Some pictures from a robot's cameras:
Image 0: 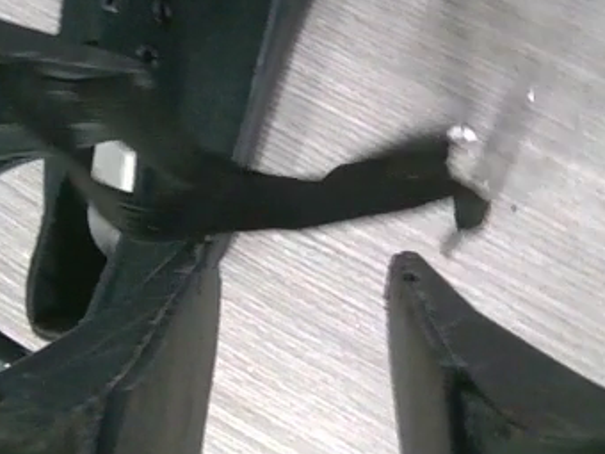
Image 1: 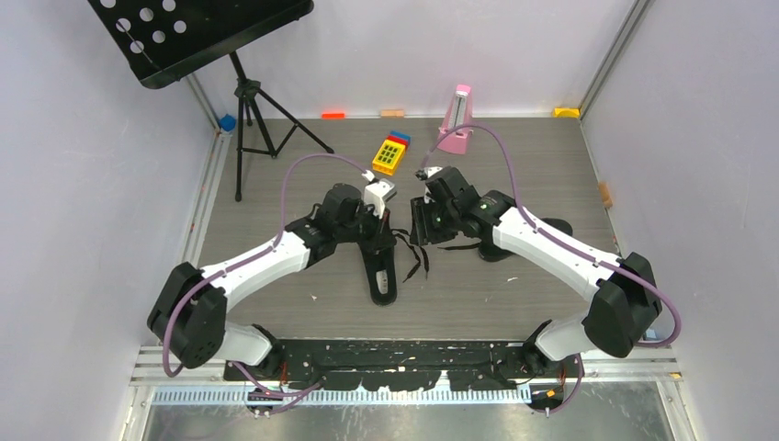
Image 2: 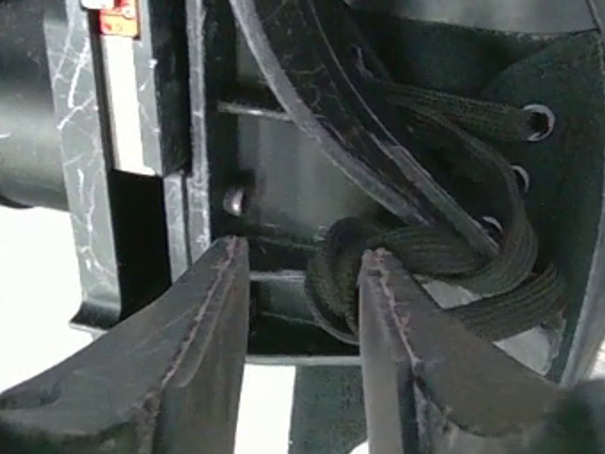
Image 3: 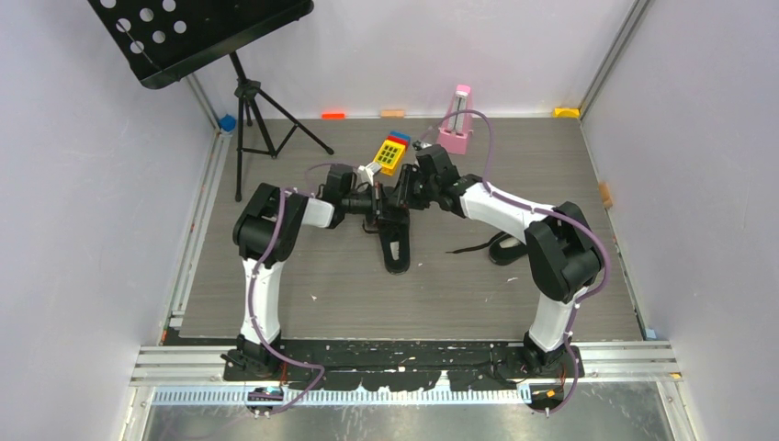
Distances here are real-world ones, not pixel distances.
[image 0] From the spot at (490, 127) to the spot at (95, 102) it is 15.2 centimetres.
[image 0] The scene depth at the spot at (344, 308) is 30.8 centimetres.
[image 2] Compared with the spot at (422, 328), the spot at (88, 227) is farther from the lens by 6.1 centimetres.
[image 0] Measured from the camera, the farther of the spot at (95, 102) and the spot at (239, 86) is the spot at (239, 86).
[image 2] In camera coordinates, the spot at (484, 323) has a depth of 17.0 centimetres.
